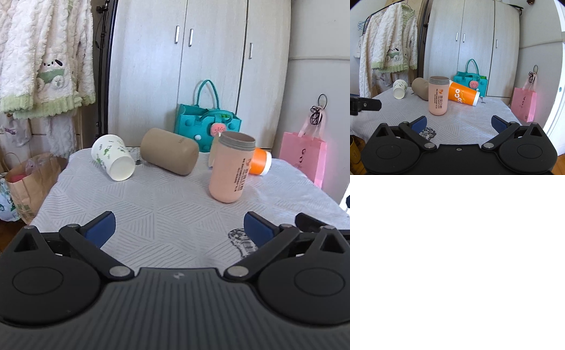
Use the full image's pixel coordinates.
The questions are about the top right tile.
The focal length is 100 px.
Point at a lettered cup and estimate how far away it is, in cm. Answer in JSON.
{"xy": [438, 96], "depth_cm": 27.0}
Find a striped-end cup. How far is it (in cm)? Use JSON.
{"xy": [464, 97], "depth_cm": 37.8}
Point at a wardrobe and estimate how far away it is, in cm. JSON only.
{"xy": [477, 47], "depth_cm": 92.3}
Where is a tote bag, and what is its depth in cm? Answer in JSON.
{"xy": [471, 83], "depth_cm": 81.0}
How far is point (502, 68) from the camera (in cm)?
100.2
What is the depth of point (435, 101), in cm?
27.5
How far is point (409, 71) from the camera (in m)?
1.025
